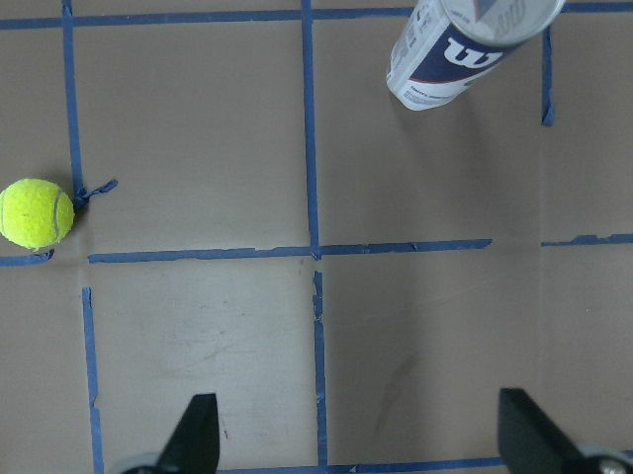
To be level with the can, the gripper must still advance 0.141 meters.
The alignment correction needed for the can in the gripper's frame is 0.071 meters to the right and 0.166 meters up.
